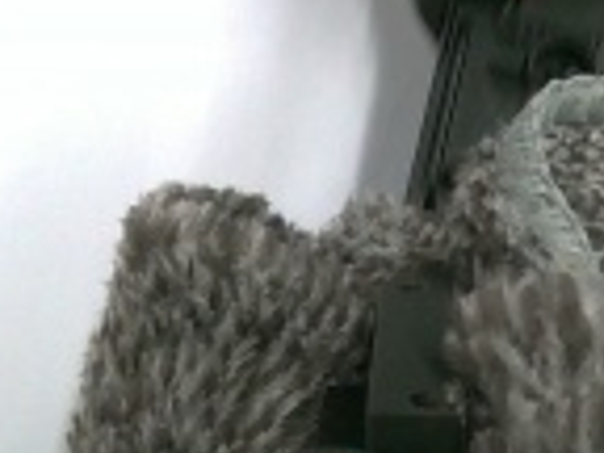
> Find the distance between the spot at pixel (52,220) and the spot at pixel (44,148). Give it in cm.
I'd say 1.5 cm.
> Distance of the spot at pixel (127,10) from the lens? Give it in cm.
19.0 cm from the camera.
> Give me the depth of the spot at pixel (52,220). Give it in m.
About 0.165 m from the camera.
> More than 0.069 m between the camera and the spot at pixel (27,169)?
Yep.
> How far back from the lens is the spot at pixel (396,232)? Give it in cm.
9.8 cm from the camera.
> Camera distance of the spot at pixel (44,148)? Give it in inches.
Approximately 6.8 in.
